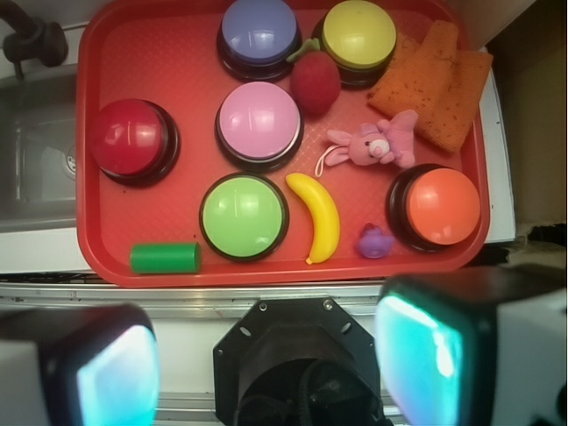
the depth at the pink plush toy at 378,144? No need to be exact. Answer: 26 cm
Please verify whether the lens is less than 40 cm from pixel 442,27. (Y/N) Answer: Y
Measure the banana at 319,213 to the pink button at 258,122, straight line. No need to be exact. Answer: 10 cm
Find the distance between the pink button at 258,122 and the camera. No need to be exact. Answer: 27 cm
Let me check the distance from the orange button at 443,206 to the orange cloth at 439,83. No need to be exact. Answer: 12 cm
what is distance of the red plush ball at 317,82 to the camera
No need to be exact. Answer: 26 cm
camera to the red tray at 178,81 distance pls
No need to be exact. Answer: 30 cm
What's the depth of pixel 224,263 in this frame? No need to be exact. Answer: 29 cm
